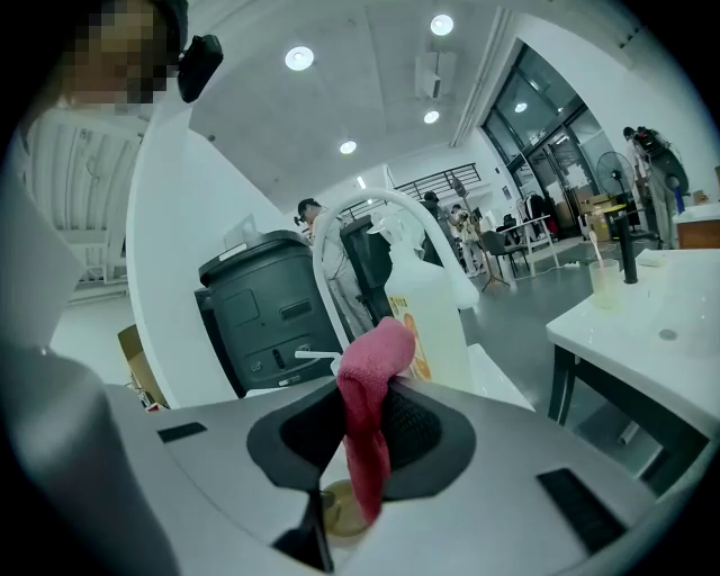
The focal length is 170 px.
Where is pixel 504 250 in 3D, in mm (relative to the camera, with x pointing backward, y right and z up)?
(-2419, 2458, 710)

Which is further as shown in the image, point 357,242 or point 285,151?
point 285,151

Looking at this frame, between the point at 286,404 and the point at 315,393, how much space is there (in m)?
0.016

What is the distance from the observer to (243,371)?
62.9cm

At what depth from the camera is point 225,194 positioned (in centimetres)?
188.9

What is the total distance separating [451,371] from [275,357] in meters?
0.673

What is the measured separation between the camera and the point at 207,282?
2.019 feet

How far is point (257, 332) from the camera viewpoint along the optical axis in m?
0.630

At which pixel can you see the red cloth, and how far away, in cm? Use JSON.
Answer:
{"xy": [367, 371], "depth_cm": 8.4}

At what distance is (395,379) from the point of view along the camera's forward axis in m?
0.090

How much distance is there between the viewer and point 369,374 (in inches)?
3.30

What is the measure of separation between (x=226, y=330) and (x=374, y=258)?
0.763 meters

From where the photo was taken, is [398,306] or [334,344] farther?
[334,344]

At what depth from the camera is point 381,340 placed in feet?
0.331

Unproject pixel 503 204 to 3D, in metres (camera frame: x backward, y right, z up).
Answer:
(-4.309, 4.627, 2.874)

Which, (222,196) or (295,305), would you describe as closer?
(295,305)

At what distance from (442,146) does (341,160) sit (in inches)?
154.24

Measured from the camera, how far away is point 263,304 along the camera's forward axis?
2.080 feet
